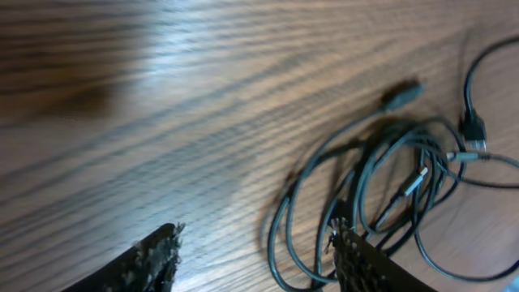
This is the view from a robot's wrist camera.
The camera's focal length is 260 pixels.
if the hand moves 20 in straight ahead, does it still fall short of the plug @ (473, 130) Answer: no
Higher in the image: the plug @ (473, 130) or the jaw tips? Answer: the plug @ (473, 130)
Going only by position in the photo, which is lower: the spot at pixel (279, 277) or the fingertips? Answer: the spot at pixel (279, 277)
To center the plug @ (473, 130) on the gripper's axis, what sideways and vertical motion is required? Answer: right by 7.9 in, then down by 0.9 in
